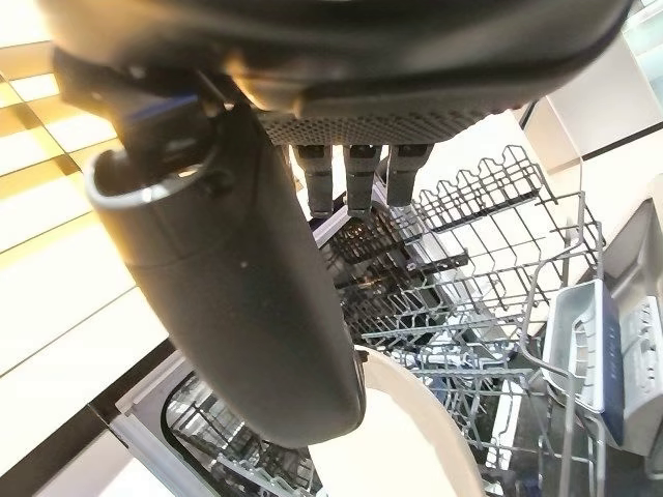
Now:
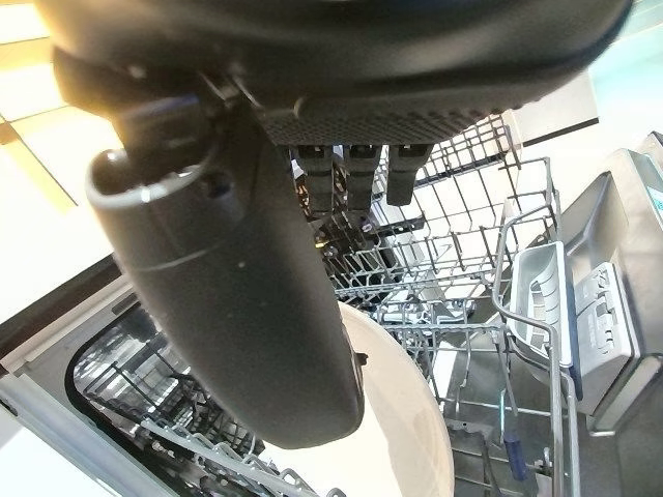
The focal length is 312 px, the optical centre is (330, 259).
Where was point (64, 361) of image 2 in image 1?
[160, 403]
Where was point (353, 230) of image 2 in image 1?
[398, 268]
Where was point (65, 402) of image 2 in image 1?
[161, 438]
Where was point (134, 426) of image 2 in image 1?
[211, 460]
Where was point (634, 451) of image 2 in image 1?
out of view
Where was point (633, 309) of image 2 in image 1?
out of view
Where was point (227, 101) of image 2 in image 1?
on the gripper
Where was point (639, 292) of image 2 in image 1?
out of view
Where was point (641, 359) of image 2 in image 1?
out of view
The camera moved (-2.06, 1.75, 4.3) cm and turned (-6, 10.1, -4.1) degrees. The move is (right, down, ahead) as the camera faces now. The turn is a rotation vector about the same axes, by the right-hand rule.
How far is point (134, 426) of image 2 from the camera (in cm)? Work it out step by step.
In image 1: (211, 460)
Lens distortion: small
Without the rotation = (211, 460) rotated by (6, -10.1, 4.1) degrees = (139, 421)
Disparity in x = 139 − 134 = 5 px, too small to triangulate
Depth ≈ 28.2 cm
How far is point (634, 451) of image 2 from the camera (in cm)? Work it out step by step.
In image 1: out of view, so can't triangulate
Depth ≈ 21.2 cm
